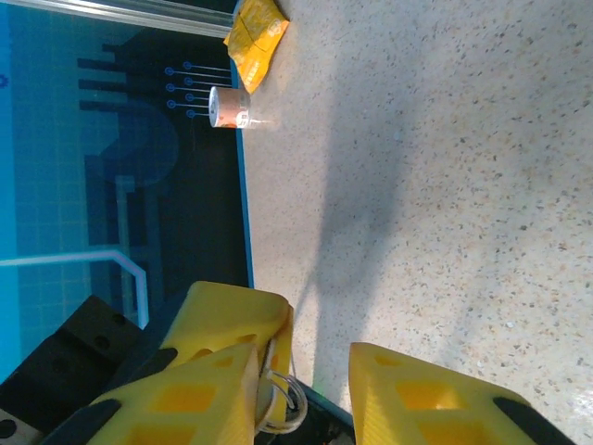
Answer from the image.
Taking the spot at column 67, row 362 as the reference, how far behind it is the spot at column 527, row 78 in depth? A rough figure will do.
about 7 centimetres
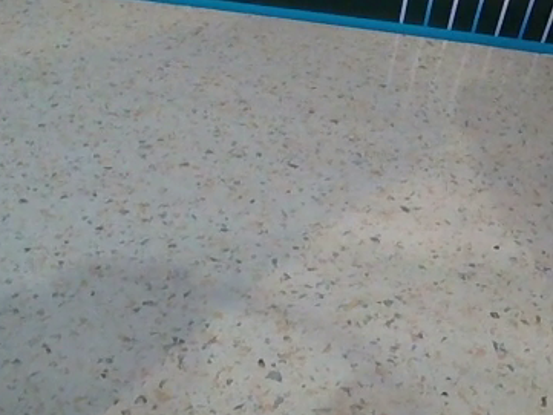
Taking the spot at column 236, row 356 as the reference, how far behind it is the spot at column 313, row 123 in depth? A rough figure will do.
about 11 centimetres
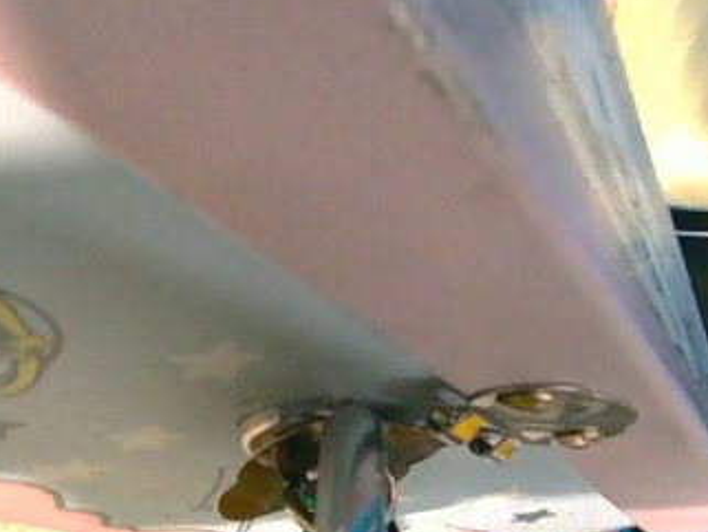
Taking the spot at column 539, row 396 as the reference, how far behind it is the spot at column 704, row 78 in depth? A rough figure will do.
about 35 centimetres
